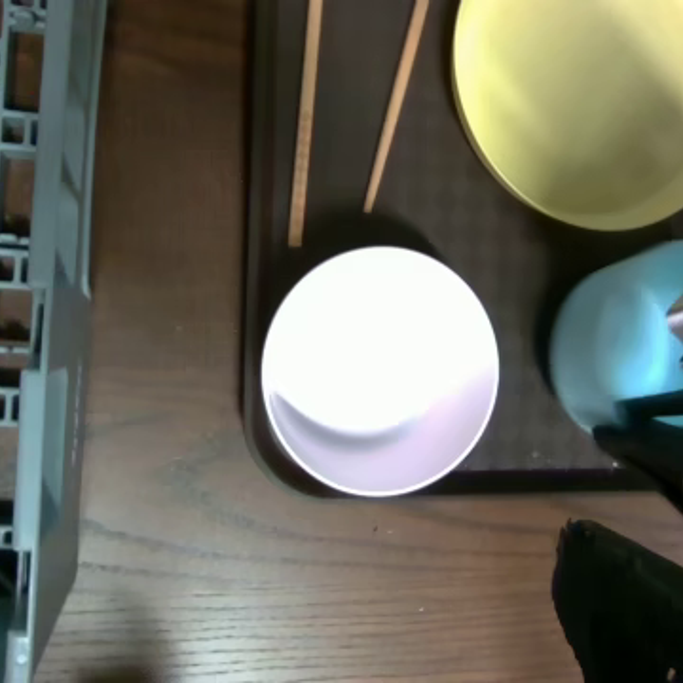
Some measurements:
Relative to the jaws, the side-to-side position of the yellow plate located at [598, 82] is 8.1 in right.
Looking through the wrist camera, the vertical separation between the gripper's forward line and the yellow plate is 2.0 in up.
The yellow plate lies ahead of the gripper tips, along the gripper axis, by 12.6 in.
